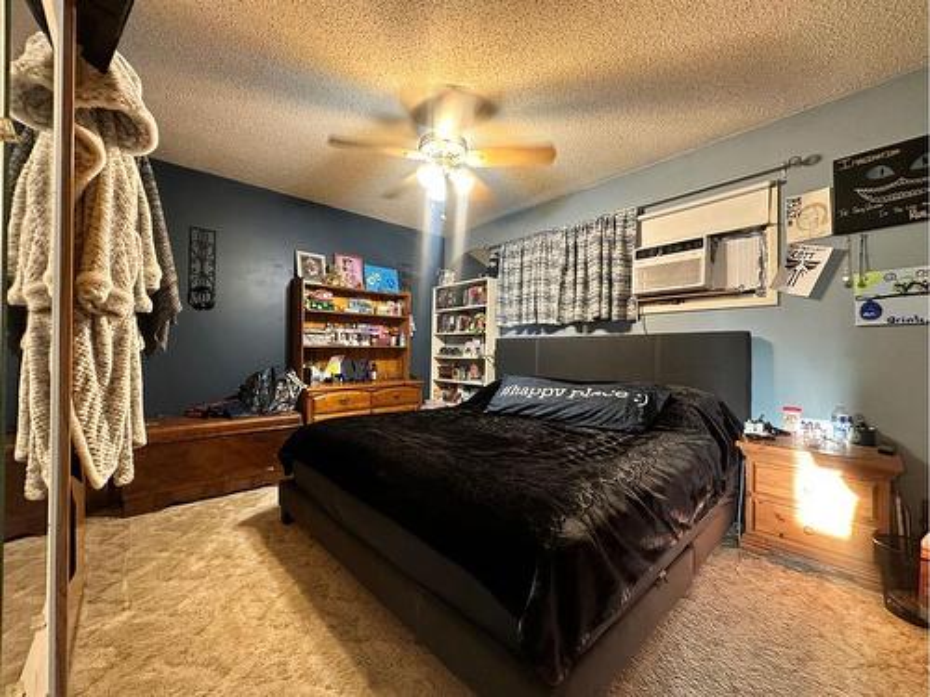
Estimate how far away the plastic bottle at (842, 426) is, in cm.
213.6
